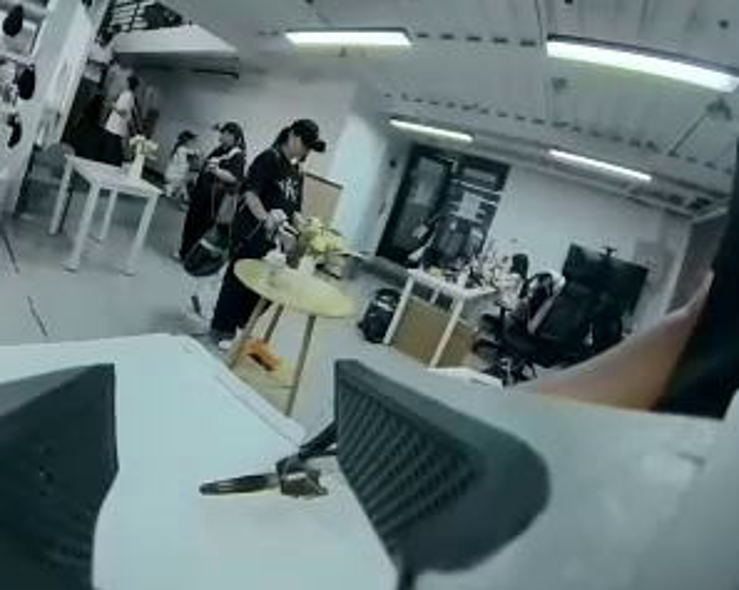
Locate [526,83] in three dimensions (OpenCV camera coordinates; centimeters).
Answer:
(172.9, -198.8, 356.9)

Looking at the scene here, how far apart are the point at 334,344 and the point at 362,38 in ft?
8.140

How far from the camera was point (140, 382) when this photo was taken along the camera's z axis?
57.5 cm

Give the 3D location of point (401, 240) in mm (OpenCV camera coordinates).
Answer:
(458, -739, 5402)

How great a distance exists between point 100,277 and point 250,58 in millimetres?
3601

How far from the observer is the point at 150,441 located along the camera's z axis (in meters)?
0.483

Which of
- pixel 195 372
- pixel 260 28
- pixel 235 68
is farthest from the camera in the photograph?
pixel 235 68

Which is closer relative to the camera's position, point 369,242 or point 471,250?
point 471,250

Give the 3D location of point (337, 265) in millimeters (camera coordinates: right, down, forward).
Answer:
(-455, -423, 5605)

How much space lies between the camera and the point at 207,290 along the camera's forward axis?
3104 millimetres

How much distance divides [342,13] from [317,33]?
2.232 ft

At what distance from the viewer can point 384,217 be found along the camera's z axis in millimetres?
5470

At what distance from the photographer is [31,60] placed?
1.623 metres

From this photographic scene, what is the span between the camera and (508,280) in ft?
14.808

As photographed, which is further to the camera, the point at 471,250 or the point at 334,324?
the point at 471,250

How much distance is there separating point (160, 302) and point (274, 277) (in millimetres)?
1377

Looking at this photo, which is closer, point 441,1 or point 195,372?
point 195,372

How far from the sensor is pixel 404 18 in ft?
9.429

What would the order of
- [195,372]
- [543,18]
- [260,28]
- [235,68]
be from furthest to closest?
1. [235,68]
2. [260,28]
3. [543,18]
4. [195,372]

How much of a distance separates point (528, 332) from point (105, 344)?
14.101ft

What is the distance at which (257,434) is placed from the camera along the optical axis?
2.056ft

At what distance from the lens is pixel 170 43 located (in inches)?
146.16

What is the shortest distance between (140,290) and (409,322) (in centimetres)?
241.3
